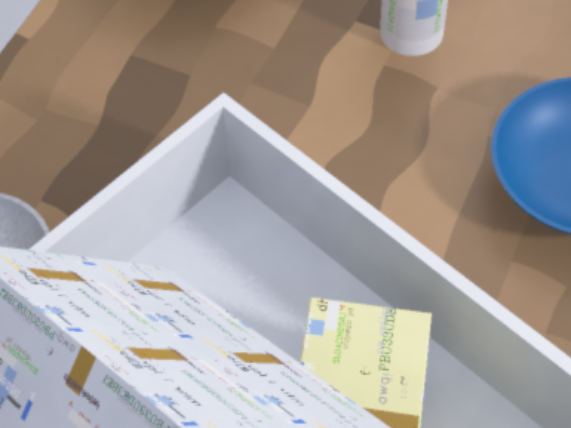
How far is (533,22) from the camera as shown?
878mm

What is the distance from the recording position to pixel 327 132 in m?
0.830

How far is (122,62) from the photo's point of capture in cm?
86.5

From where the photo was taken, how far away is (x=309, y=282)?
76.6cm

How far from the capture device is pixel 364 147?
823 mm

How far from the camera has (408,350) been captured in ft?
2.167

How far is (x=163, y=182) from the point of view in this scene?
29.52 inches

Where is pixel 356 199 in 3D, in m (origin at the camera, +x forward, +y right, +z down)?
(0.712, 0.039, -0.008)

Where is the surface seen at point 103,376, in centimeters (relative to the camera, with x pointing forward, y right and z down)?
(50.2, -7.2, 6.5)

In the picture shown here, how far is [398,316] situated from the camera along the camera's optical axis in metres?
0.671

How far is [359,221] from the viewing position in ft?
2.344
